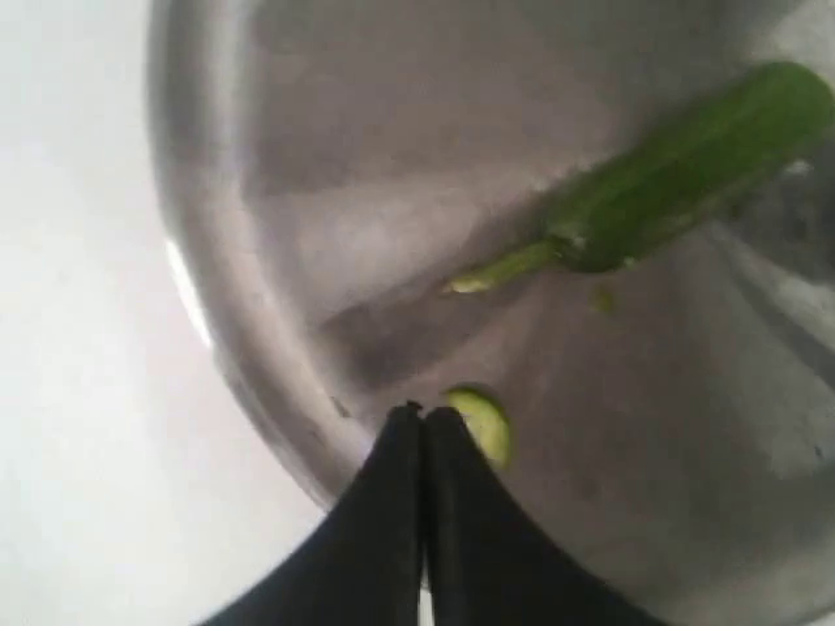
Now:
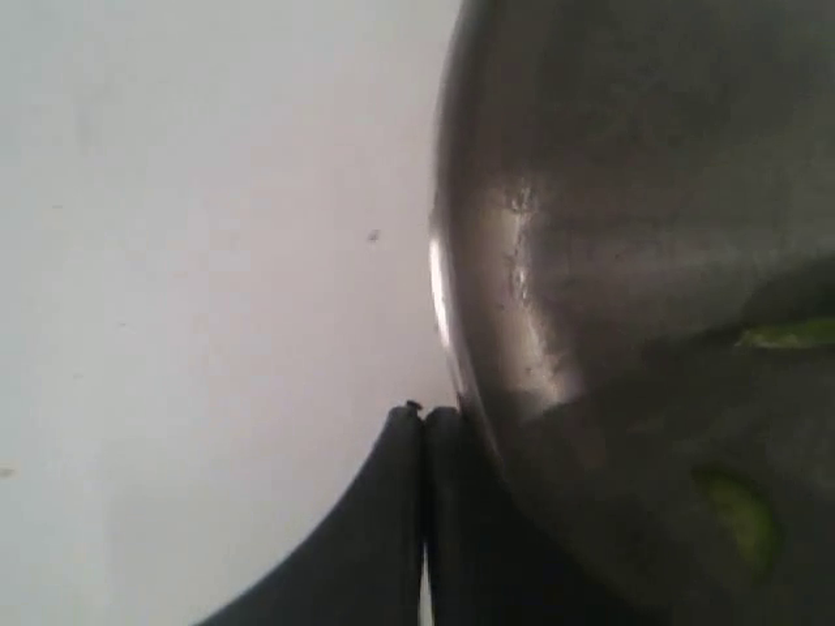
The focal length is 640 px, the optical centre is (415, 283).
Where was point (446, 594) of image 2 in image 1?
on the gripper
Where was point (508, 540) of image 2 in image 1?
on the gripper
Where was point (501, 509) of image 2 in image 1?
on the gripper
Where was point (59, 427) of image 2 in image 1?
out of view
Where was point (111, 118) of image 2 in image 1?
out of view
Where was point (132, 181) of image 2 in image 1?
out of view
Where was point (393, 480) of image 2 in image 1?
on the gripper
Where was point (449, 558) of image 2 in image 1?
on the gripper
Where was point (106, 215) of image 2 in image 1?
out of view
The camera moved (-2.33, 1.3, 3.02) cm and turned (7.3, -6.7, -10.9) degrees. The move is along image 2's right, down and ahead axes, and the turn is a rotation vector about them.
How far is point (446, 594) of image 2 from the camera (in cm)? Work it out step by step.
Same point in image 1: it moves with the camera, so can't triangulate
Depth by eye ≈ 6.4 cm
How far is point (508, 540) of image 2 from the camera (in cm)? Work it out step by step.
Same point in image 1: it moves with the camera, so can't triangulate
Depth by eye ≈ 7.5 cm
